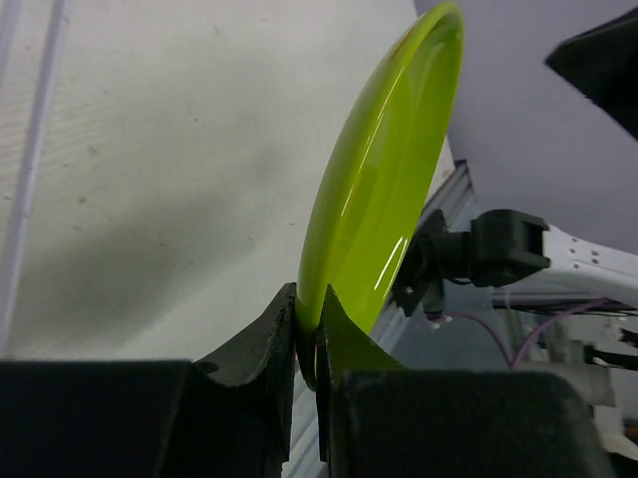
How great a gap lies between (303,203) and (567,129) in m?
0.539

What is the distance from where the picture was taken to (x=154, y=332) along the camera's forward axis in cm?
24.0

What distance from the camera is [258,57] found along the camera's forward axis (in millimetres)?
332

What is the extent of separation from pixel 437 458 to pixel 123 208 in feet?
0.787

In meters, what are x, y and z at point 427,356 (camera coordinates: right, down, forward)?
(0.153, 0.165, 0.543)

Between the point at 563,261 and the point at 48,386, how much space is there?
511mm

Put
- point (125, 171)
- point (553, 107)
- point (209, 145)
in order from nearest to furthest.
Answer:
point (125, 171) → point (209, 145) → point (553, 107)

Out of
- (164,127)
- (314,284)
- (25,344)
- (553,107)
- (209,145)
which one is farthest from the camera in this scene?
(553,107)

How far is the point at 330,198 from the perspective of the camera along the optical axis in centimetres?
9.6

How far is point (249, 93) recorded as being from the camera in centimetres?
32.0

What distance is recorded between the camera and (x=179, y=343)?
0.251 m

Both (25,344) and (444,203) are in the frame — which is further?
(444,203)

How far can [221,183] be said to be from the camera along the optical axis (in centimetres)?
28.9

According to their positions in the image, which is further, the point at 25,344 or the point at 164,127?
the point at 164,127

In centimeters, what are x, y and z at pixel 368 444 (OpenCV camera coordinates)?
(0.4, 1.6, 3.0)

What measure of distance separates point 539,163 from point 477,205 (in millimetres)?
137

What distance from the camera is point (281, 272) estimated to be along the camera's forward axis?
1.084 ft

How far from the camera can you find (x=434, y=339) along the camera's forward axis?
22.32 inches

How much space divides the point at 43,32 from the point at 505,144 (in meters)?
0.697

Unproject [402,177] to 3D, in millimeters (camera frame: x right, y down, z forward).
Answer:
(44, -32, 203)

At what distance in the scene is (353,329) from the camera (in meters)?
0.095

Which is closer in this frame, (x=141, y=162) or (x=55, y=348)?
(x=55, y=348)

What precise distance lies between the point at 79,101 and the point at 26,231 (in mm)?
78
